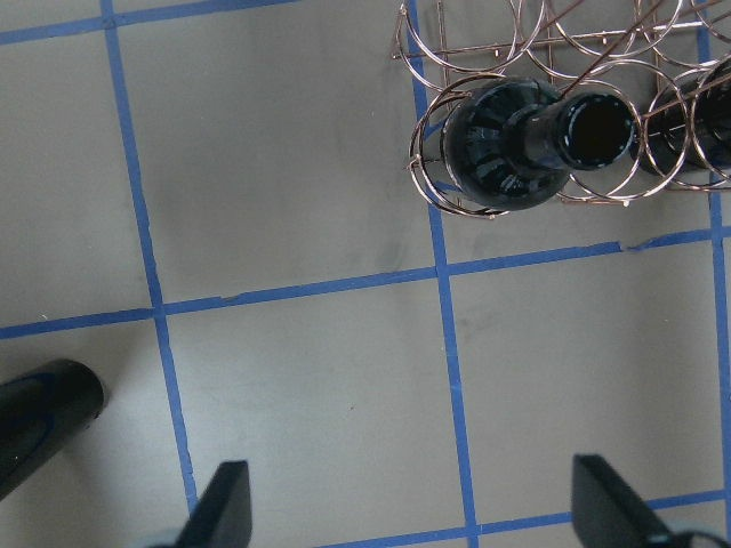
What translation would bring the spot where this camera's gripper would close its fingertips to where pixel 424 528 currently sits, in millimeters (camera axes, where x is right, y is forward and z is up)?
(36, 318, -173)

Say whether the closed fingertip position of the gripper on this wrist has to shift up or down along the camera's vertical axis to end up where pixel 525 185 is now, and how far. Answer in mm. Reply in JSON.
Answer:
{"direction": "up", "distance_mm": 105}

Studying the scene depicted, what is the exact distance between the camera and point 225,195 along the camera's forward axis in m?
0.44

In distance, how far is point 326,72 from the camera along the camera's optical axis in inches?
16.93

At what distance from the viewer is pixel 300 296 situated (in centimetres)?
45.2

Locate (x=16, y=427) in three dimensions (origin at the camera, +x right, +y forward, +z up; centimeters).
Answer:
(-23.4, 34.5, -10.3)

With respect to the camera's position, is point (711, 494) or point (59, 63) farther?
point (711, 494)

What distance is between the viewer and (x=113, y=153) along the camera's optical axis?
0.44m

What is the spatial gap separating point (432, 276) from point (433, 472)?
0.18m

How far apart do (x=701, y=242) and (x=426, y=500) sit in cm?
32.9

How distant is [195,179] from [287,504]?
0.30 metres

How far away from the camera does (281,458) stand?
18.43 inches

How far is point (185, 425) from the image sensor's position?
463 mm

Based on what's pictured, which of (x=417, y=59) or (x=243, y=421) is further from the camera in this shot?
(x=243, y=421)

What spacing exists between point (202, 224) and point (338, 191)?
118 mm

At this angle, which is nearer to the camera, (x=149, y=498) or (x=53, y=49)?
(x=53, y=49)

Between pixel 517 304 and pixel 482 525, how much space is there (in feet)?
0.67

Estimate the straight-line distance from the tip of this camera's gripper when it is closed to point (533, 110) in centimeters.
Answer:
17.3

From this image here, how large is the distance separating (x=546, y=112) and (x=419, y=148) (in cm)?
21.1

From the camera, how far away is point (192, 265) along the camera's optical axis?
1.469 feet

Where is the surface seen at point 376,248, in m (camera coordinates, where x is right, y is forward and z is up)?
(0.003, 0.448, 0.019)

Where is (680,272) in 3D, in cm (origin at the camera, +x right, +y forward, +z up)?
(26.5, 45.3, -0.1)

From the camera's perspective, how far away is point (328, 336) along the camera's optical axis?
45.6 cm

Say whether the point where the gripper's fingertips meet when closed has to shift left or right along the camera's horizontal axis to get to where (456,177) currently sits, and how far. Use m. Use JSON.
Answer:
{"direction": "right", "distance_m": 0.037}

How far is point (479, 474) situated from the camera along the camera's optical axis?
47.2 centimetres
